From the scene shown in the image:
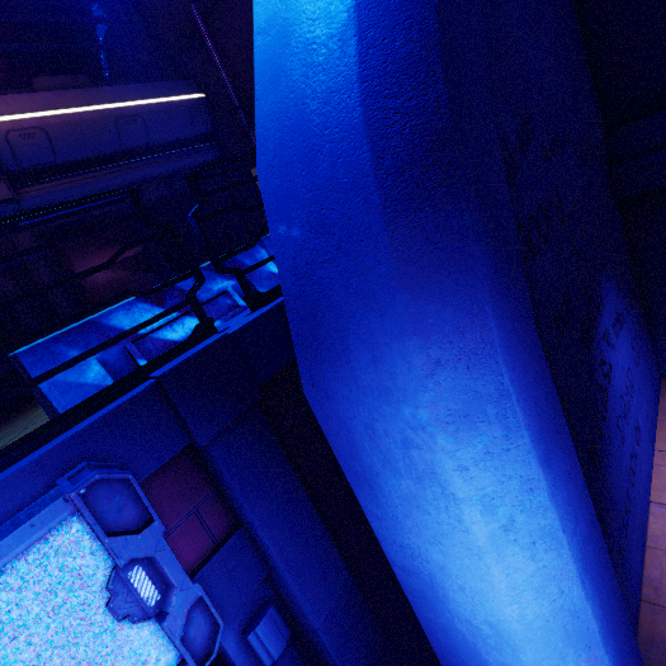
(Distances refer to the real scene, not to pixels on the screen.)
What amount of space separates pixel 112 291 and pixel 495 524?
338 inches

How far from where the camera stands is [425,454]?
7.37 ft

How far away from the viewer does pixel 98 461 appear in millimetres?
2495

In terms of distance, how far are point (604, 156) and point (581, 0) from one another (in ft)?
7.64

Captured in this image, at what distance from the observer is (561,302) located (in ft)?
12.4

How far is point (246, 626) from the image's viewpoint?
3511mm

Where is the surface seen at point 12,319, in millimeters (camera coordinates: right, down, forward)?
(-5554, -270, 7169)

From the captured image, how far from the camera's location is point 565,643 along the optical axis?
2.60 m

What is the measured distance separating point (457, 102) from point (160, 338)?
3.02m

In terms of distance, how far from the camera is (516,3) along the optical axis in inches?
149

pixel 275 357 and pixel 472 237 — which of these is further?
pixel 275 357

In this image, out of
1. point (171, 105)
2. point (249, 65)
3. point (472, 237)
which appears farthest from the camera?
point (171, 105)

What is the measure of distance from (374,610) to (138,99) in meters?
9.43

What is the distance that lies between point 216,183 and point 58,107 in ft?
11.4

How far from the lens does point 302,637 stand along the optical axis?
3.92m

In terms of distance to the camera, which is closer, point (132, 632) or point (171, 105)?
point (132, 632)

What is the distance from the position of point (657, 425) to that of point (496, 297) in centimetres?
641

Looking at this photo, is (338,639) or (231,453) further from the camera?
(338,639)

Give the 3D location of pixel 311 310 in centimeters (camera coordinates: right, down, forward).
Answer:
(-13, -15, 248)

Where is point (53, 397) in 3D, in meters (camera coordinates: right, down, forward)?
(-2.06, 0.47, 3.09)

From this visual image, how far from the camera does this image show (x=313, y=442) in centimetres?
402

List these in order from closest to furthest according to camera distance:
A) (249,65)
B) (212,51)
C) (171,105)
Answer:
1. (212,51)
2. (249,65)
3. (171,105)

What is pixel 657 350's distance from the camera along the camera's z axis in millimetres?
7139
